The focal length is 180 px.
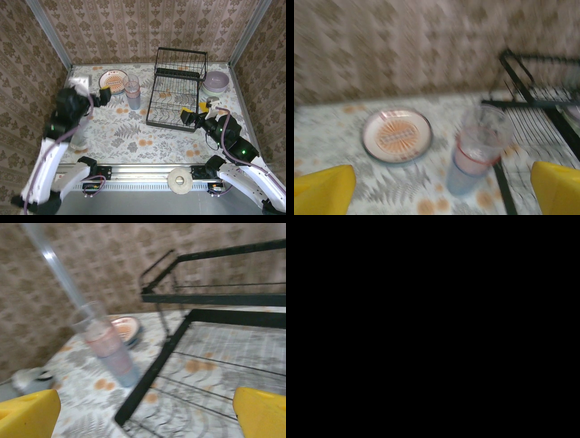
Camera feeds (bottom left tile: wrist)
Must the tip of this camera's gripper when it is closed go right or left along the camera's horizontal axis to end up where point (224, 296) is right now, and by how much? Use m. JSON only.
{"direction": "right", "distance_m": 0.112}

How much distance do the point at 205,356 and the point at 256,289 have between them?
1.001 ft

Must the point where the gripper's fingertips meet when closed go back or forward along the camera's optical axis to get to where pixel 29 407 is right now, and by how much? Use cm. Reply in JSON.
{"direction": "back", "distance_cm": 2.2}

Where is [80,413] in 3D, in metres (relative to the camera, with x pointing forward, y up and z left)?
(0.487, -0.235, 0.179)

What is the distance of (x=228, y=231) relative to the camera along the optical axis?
50.5cm

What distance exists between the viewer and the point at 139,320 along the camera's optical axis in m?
0.77

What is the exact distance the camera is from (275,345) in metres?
0.44

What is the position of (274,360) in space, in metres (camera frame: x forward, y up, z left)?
(0.410, -0.070, -0.310)

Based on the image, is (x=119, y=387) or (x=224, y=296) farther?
(x=119, y=387)

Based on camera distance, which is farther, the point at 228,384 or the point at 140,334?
the point at 140,334

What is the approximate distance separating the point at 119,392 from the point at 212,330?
1.127 ft

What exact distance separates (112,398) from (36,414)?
1.455 ft

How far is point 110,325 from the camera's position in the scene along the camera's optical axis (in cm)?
40.6

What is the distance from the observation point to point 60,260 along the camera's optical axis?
855mm

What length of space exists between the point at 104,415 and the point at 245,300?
1.384 ft

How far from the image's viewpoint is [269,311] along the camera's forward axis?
1.765 feet

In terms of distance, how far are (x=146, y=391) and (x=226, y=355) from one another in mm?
233

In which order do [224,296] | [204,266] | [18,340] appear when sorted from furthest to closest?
[18,340]
[204,266]
[224,296]

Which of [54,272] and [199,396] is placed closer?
[199,396]

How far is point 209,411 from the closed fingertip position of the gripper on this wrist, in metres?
0.34

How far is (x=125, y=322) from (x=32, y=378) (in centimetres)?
38.3

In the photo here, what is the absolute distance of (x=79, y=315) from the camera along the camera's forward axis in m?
0.40

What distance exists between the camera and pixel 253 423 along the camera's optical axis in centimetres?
7.9

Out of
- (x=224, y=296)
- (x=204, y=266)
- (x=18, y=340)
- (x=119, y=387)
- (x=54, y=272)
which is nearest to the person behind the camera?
(x=224, y=296)

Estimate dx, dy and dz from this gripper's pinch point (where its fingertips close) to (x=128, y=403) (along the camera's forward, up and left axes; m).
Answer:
(0.293, -0.127, 0.036)

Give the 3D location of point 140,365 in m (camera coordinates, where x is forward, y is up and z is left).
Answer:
(0.553, -0.110, 0.011)

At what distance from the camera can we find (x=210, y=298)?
0.842ft
